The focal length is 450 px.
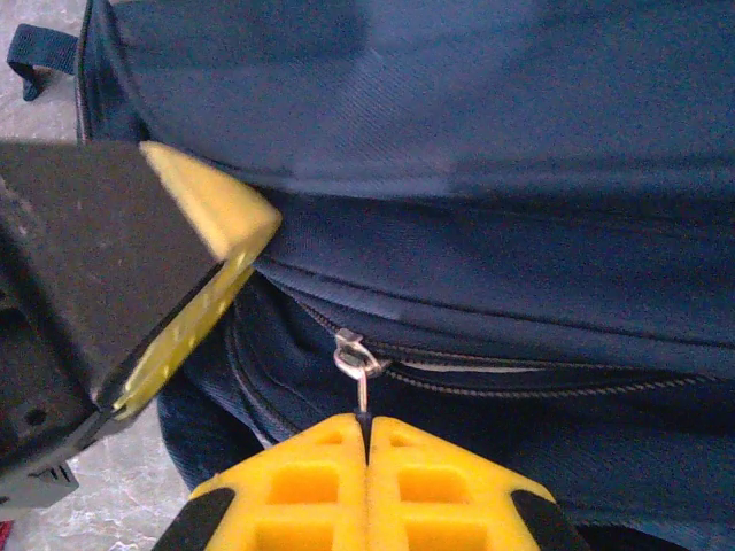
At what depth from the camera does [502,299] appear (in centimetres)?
10.3

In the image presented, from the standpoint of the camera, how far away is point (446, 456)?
7.3cm

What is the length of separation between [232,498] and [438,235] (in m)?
0.07

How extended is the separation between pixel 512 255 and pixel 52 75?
0.30 metres

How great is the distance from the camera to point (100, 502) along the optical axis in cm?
20.8

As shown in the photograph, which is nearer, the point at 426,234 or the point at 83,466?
the point at 426,234

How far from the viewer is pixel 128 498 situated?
20.2 cm

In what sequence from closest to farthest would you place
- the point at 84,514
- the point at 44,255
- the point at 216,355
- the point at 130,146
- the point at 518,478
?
the point at 518,478
the point at 44,255
the point at 130,146
the point at 216,355
the point at 84,514

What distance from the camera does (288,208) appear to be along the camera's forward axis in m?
0.12

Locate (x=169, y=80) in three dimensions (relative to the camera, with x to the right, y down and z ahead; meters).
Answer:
(-0.063, -0.059, 0.139)

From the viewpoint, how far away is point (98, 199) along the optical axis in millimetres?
98

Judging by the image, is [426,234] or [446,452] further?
[426,234]

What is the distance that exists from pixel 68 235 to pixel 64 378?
29 mm

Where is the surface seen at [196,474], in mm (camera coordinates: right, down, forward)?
(-60, 69, 151)

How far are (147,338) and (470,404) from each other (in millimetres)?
84

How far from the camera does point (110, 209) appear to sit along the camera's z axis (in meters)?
0.10

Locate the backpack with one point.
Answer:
(459,138)

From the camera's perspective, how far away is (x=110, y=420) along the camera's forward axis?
0.316ft
